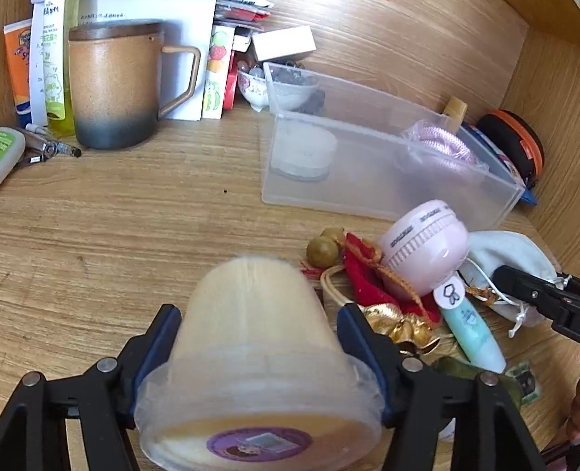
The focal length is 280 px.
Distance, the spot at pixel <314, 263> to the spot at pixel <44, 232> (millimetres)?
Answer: 177mm
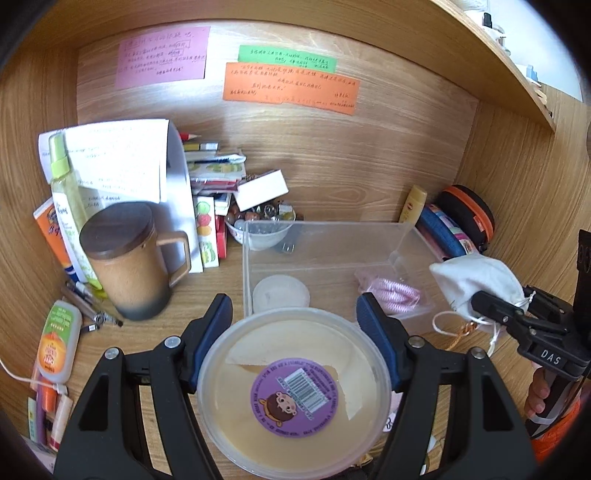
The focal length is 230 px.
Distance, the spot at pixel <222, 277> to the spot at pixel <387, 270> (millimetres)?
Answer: 257mm
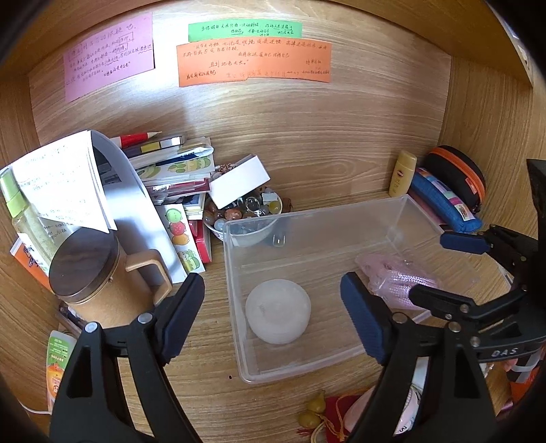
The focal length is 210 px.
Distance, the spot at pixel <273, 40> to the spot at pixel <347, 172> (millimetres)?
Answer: 257mm
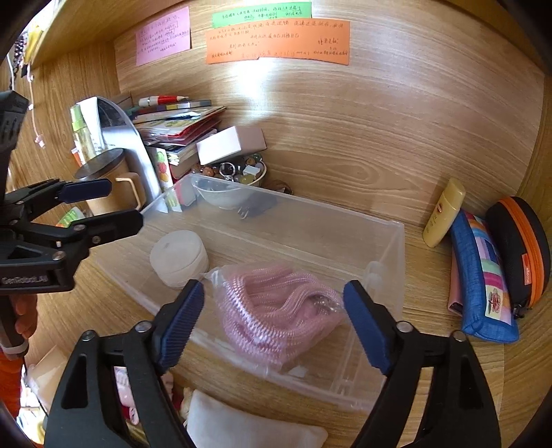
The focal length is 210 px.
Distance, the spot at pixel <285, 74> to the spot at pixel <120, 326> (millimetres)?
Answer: 369mm
